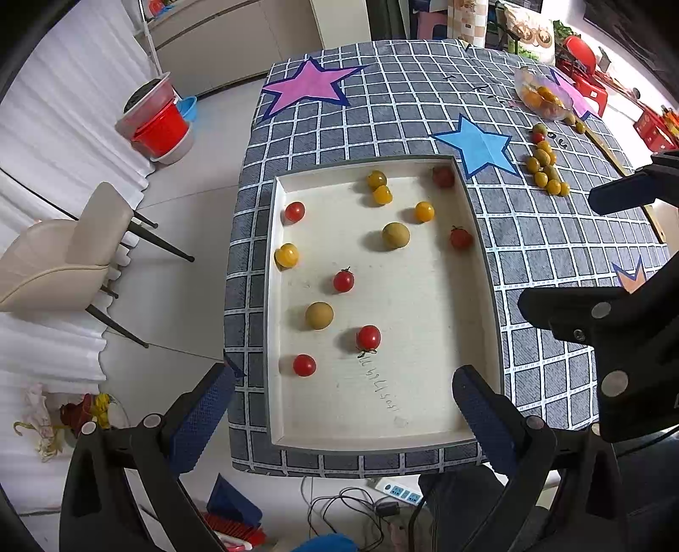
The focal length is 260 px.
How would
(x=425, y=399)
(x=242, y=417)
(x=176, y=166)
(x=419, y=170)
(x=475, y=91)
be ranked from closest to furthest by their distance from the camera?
(x=425, y=399) → (x=242, y=417) → (x=419, y=170) → (x=475, y=91) → (x=176, y=166)

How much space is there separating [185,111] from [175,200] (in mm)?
792

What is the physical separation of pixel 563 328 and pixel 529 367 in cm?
19.4

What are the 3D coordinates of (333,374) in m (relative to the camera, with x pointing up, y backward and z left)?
(-0.081, -0.241, 0.008)

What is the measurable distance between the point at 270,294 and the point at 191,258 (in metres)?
0.928

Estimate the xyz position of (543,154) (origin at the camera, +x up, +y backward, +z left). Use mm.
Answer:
(187, -245, -279)

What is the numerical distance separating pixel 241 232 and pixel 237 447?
0.838ft

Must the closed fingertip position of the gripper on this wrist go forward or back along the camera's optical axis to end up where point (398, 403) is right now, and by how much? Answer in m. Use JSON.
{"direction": "forward", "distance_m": 0.095}

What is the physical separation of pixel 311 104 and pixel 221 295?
768 mm

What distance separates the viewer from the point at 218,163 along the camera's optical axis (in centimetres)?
112.4

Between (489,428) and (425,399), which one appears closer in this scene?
(489,428)

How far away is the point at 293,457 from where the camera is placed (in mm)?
225

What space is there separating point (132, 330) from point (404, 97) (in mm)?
1387

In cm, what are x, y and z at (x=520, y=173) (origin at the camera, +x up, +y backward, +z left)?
(15.9, -27.0, -24.2)

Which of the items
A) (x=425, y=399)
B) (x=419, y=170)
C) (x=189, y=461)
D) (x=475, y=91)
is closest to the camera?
(x=189, y=461)

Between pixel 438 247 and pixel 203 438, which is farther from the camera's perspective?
pixel 438 247

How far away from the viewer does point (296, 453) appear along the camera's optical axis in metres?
0.225

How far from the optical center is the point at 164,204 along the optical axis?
1130 mm

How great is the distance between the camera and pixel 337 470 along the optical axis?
0.705ft

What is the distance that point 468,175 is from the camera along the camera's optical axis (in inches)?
11.04

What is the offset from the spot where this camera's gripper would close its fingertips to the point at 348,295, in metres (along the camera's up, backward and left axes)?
(0.029, -0.129, -0.006)

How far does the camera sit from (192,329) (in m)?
0.907

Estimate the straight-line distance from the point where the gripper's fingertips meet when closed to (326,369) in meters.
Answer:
0.122

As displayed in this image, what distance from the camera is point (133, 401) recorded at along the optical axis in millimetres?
872

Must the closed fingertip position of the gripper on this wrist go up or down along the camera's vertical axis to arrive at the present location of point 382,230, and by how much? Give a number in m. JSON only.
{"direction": "up", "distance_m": 0.098}

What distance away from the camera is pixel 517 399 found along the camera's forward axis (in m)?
0.206

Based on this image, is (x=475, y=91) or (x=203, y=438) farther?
(x=475, y=91)
